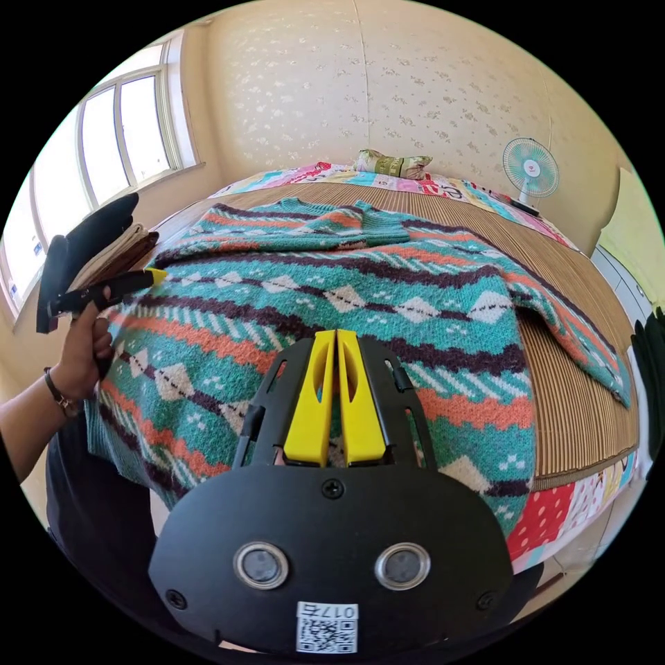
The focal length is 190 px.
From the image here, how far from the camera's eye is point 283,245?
10.54 inches

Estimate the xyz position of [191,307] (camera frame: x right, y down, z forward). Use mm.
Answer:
(-171, -39, 197)

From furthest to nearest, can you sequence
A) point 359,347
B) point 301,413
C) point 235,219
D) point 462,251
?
point 235,219 > point 462,251 > point 359,347 > point 301,413

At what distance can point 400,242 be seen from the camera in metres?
0.29

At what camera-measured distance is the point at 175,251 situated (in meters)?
0.28

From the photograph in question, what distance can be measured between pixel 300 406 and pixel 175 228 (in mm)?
935

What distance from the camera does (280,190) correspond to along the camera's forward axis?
2.189 ft

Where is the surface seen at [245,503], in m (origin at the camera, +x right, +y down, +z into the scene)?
(-0.024, 0.044, 0.038)

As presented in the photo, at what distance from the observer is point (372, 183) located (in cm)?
76.3

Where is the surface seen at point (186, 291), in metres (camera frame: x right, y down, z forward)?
(-0.205, -0.068, 0.222)

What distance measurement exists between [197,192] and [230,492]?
6.848 feet

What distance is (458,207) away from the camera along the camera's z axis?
0.54 metres

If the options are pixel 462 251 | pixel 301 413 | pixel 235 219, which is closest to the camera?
pixel 301 413

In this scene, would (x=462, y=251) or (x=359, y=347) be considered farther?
(x=462, y=251)

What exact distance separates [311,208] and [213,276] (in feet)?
1.04

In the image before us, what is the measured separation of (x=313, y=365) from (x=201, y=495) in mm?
70

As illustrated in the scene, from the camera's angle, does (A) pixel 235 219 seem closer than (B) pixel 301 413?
No

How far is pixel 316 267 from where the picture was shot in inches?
9.30

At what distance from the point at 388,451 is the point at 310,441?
2.8 centimetres

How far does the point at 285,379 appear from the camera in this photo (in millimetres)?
85

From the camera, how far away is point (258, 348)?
0.16 metres

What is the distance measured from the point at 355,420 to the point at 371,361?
0.03 m

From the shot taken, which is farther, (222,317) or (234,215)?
(234,215)
